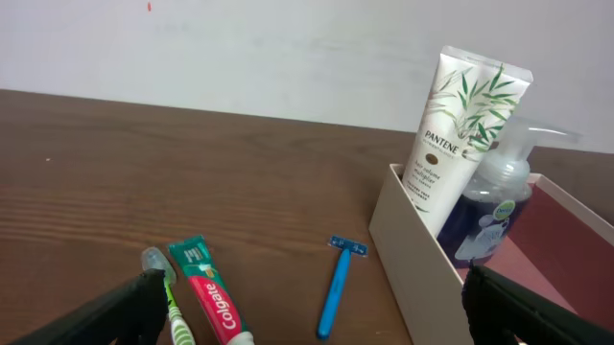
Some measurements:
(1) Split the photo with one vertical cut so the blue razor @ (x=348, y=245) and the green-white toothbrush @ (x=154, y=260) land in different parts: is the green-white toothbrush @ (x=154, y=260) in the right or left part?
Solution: Left
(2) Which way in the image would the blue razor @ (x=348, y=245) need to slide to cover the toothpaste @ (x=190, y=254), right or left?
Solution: Left
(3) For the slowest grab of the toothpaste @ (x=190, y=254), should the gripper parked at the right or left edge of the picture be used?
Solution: Right
